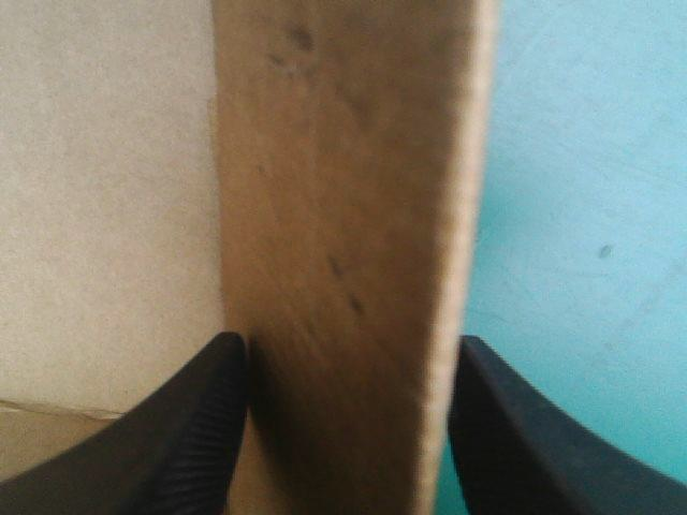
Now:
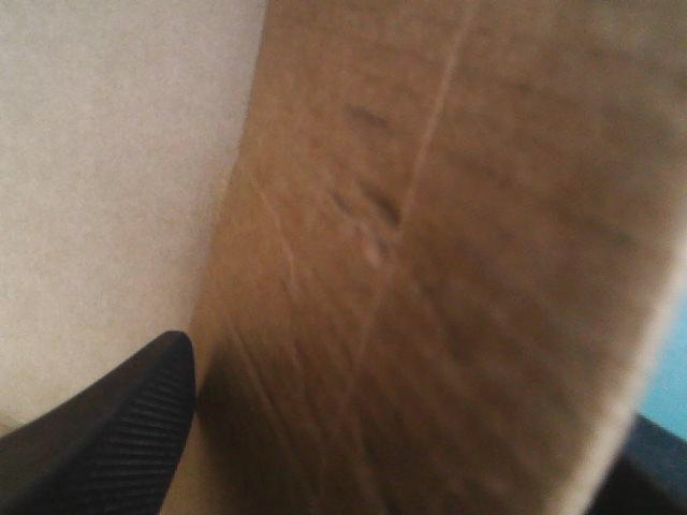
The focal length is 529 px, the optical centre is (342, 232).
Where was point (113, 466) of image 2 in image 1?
on the gripper
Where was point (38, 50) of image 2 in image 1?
out of view
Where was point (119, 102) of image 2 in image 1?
out of view
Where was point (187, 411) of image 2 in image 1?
on the gripper
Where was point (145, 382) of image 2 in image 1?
on the gripper
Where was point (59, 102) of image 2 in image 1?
out of view
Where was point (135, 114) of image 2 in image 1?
out of view
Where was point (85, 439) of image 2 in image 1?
on the gripper
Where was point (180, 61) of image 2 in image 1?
out of view
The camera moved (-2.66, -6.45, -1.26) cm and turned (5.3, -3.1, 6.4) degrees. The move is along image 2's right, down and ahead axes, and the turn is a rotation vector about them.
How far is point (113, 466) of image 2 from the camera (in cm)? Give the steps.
In image 1: it moves with the camera, so can't triangulate
Depth ≈ 8.3 cm
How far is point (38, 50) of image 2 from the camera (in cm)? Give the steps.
In image 1: out of view, so can't triangulate
Depth ≈ 15.5 cm
